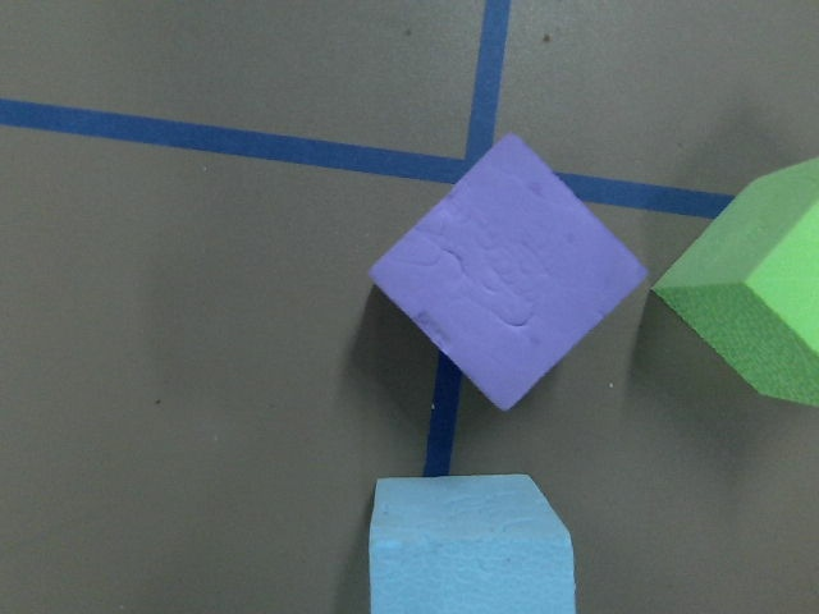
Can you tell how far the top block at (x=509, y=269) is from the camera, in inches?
7 in

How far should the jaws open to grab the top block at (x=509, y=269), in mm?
60 mm

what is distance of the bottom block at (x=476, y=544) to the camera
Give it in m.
0.17 m

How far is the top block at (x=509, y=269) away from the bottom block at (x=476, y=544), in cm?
8 cm

